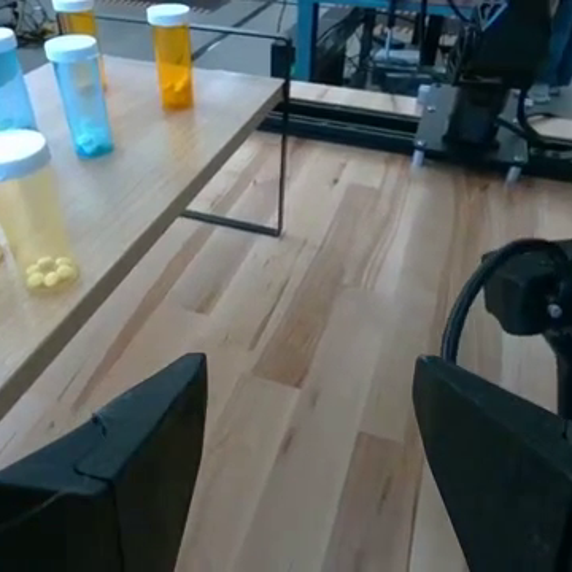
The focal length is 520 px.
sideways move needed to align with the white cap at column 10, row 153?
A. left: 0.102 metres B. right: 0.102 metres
A
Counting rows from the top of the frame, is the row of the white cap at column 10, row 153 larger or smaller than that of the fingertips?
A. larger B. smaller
B
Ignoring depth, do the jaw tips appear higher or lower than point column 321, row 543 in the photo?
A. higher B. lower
A
